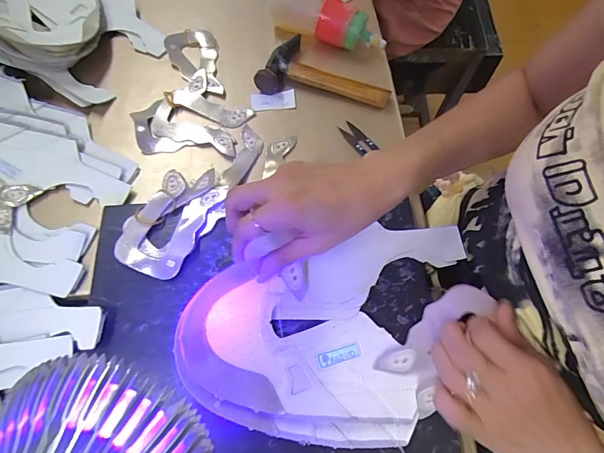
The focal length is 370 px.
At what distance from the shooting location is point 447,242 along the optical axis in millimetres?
353

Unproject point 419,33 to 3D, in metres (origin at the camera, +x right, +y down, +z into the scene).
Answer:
(0.228, -0.376, 0.699)

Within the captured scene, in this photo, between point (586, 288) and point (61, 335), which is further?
point (61, 335)

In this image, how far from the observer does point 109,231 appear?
353 millimetres

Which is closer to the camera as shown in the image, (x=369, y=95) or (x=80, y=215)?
(x=80, y=215)

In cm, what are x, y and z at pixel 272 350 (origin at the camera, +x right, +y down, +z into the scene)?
(-2.5, 10.2, 31.1)

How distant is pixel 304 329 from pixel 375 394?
7.8cm

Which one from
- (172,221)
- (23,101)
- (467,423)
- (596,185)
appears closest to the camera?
(596,185)

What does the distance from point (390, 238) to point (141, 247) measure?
23.5 centimetres

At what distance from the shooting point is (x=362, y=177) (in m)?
0.276

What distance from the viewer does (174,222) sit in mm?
356

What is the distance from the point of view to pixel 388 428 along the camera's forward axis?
0.980ft

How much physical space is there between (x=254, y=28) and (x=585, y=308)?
497 mm

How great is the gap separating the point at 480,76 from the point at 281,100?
0.650 meters

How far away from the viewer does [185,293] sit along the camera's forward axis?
0.335 metres

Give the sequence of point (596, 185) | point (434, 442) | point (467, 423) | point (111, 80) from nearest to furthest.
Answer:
1. point (596, 185)
2. point (467, 423)
3. point (434, 442)
4. point (111, 80)

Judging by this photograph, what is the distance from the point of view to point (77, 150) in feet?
1.307

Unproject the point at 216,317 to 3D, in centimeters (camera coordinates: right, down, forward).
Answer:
(-7.0, 7.4, 30.6)

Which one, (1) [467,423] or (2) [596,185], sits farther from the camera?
(1) [467,423]

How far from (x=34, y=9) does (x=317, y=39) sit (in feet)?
1.230

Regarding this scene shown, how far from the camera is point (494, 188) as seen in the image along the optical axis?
14.46 inches

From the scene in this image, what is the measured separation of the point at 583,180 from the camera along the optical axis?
0.199 m

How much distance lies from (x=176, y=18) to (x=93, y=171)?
0.257 m
